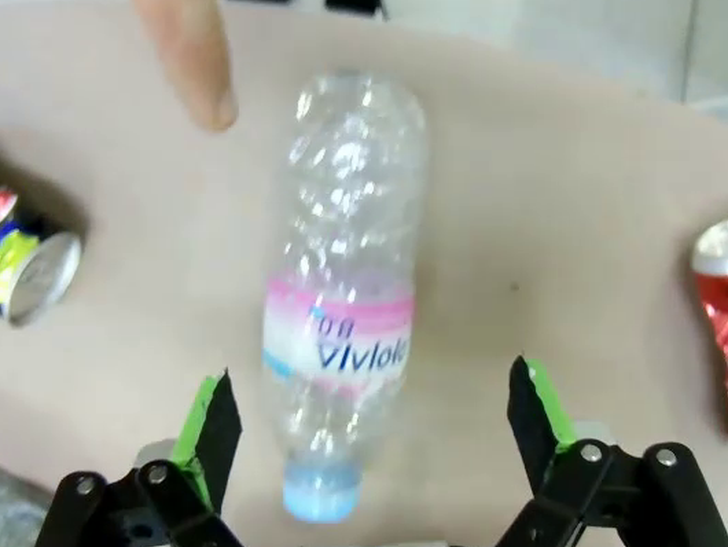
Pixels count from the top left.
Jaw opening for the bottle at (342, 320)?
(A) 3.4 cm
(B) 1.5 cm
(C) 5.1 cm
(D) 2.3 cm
(C) 5.1 cm
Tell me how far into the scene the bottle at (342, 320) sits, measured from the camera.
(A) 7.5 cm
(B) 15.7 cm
(B) 15.7 cm
